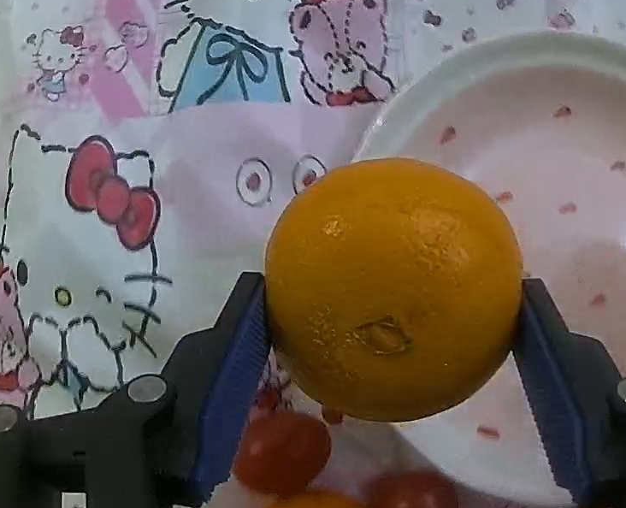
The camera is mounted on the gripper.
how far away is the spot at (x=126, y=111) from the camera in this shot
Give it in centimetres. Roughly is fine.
21
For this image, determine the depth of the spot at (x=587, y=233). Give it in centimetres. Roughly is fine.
21
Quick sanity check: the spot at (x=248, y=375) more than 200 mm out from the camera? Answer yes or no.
No.
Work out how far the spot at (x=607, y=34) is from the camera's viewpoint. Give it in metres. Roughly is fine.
0.21
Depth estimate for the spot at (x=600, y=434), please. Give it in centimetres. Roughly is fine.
7
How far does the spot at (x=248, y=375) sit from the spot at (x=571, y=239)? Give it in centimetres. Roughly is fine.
17
